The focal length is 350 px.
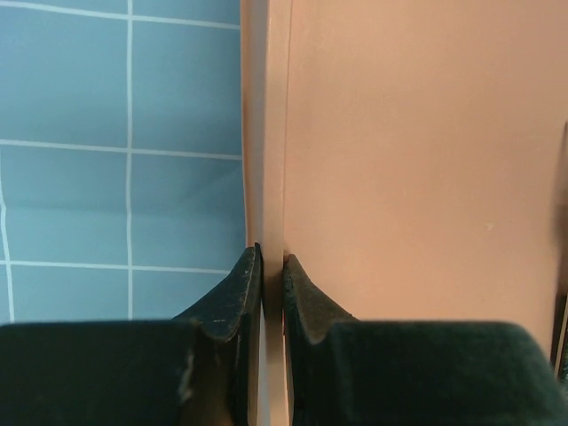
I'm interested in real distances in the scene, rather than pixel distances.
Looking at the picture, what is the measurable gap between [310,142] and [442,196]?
74mm

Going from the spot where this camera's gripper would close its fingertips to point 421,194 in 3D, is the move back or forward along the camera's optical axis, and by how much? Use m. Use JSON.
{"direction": "forward", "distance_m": 0.023}

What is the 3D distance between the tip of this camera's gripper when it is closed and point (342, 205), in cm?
4.4

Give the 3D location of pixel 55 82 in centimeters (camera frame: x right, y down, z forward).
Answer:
(-14.1, -8.4, 21.8)

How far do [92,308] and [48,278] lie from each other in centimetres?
3.6

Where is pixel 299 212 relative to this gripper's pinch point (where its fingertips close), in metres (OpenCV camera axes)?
(0.012, -0.020, 0.014)

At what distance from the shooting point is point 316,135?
15.6cm

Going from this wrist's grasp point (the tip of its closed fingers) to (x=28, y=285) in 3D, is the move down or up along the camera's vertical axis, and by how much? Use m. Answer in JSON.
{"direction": "down", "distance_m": 0.030}

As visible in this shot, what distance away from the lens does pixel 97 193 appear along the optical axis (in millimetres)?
233

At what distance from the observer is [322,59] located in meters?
0.149

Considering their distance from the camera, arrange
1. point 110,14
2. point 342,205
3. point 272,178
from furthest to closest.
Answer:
point 110,14 > point 342,205 > point 272,178

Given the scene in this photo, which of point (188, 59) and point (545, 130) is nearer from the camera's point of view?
point (545, 130)

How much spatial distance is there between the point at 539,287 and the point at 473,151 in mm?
95

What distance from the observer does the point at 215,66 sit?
225 mm

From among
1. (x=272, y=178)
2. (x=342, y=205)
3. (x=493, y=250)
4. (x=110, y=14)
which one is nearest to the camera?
(x=272, y=178)

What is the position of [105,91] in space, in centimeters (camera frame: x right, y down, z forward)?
(-11.1, -7.9, 22.2)

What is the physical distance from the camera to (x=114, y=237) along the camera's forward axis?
0.785ft

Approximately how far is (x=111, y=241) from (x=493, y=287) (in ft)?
0.795

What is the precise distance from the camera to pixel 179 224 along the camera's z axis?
242mm

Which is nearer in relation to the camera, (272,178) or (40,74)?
(272,178)

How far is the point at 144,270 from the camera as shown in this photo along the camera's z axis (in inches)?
9.66

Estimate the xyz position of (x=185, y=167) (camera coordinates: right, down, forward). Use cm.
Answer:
(-6.2, -3.2, 23.5)

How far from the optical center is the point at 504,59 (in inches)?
6.25

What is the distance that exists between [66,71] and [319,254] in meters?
0.195

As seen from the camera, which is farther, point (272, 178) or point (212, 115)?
point (212, 115)

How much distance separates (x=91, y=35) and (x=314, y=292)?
0.218 m

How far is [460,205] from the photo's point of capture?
17.6cm
